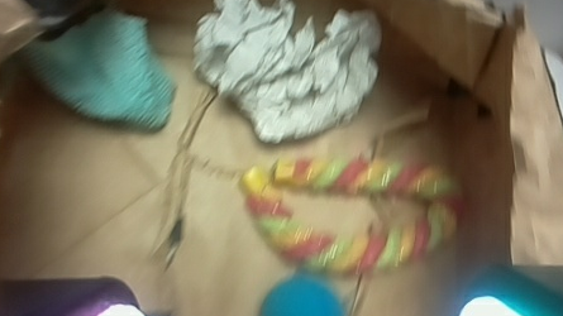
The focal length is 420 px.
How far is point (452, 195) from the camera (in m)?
0.226
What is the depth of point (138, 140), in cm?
21.9
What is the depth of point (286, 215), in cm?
21.7
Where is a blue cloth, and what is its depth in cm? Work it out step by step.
Position in the image: (100, 67)
Opposite edges: (77, 26), (120, 121)
Size in pixels = sqrt((120 - 77)^2 + (121 - 26)^2) = 104 px
Real size ≈ 5.1 cm
Depth = focal length * real size / size in pixels = 420 * 5.1 / 104 = 20.6 cm
